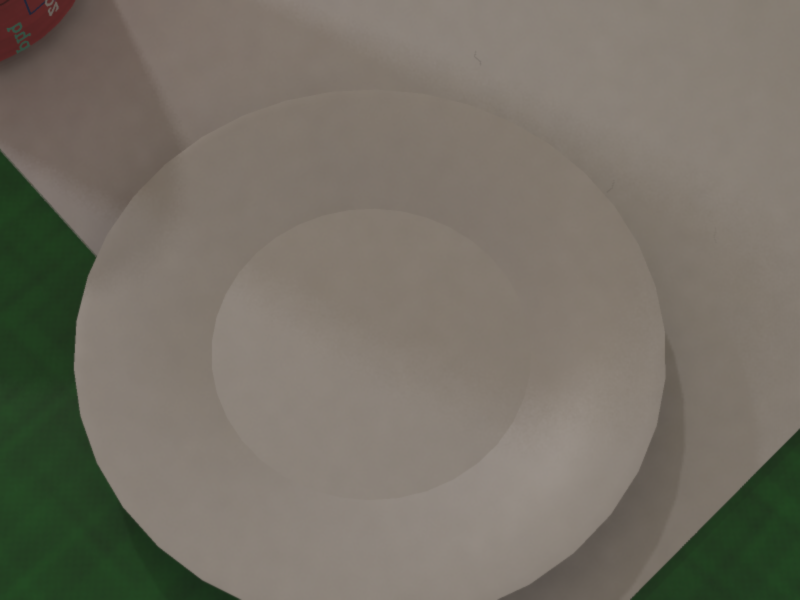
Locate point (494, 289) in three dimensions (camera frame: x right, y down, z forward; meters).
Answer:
(0.027, -0.003, 0.325)

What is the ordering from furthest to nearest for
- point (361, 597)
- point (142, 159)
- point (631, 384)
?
1. point (142, 159)
2. point (631, 384)
3. point (361, 597)

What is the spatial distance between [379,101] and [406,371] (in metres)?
0.09

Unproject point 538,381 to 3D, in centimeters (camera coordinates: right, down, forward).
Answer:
(3.8, 2.2, 31.1)

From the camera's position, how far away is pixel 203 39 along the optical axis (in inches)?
14.56

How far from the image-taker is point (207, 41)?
0.37 metres

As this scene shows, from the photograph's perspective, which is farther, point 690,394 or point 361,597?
point 690,394

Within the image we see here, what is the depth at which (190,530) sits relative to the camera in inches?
11.06

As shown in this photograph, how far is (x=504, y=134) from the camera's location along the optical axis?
33.6 cm

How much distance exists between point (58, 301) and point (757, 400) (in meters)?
0.20

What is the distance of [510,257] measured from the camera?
32.8cm

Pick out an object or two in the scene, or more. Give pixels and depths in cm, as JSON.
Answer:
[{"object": "plate", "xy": [369, 353], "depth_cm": 31.5}]

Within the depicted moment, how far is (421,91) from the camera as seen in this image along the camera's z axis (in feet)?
1.19

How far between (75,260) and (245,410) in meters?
0.07

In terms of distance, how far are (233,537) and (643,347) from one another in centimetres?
11.9

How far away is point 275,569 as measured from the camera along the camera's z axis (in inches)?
10.93

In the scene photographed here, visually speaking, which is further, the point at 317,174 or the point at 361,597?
the point at 317,174

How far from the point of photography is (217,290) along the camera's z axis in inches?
12.68
